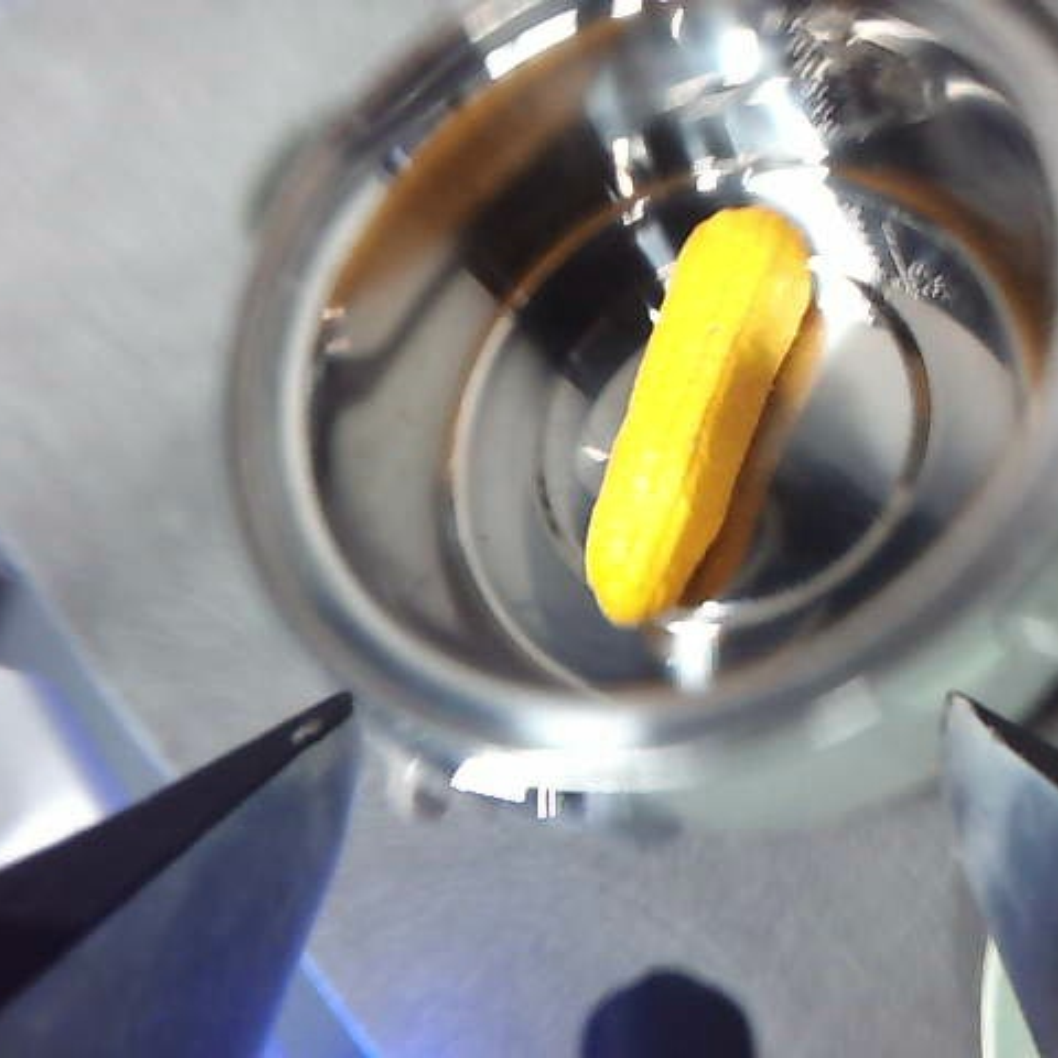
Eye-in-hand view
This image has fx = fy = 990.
<question>If the steamer were nudged slightly to the right from the camera's view, would the steamer and the yellow corn end up closer together or further apart?</question>
<answer>closer together</answer>
<question>If a detector's box slid from the steamer onto the yellow corn by mistake, did it slide left or right?</question>
<answer>right</answer>
